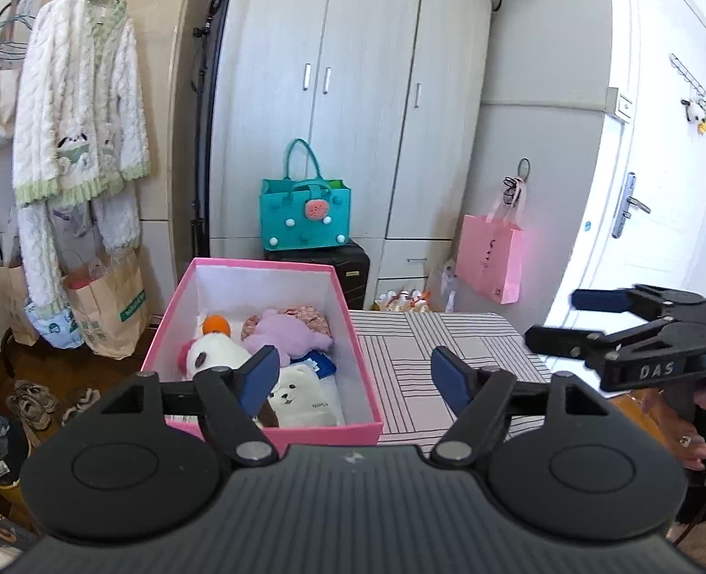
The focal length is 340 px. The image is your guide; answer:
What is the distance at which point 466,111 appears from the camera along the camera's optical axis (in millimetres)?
1204

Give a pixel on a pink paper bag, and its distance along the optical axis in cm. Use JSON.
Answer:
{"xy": [486, 261], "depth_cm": 115.2}

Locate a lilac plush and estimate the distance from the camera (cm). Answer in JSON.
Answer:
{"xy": [285, 335], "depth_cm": 41.3}

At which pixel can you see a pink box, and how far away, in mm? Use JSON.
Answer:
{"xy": [303, 433], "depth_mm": 232}

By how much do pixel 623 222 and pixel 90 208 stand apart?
1.909 m

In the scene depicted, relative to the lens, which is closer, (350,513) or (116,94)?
(350,513)

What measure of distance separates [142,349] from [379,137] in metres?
1.297

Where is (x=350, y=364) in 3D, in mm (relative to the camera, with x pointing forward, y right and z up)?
(355, -3, -82)

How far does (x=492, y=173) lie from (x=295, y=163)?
76.4 cm

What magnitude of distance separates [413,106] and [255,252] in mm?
816

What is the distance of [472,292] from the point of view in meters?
1.324

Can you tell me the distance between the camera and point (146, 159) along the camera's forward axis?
3.063 ft

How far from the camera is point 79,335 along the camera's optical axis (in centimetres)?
93.8

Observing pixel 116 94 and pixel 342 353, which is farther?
pixel 116 94

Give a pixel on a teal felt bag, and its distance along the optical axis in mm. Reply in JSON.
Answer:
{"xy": [303, 210], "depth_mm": 1033}

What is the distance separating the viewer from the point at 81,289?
820mm

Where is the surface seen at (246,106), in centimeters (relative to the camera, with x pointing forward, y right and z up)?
(97.6, -35.6, 59.6)

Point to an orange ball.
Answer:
(216, 324)

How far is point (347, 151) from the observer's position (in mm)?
1159

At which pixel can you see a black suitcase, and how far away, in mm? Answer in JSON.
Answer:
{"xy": [350, 274], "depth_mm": 1149}

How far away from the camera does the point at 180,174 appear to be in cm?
117.2

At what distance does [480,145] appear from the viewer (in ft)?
4.215

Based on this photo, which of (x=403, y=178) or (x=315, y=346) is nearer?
(x=315, y=346)
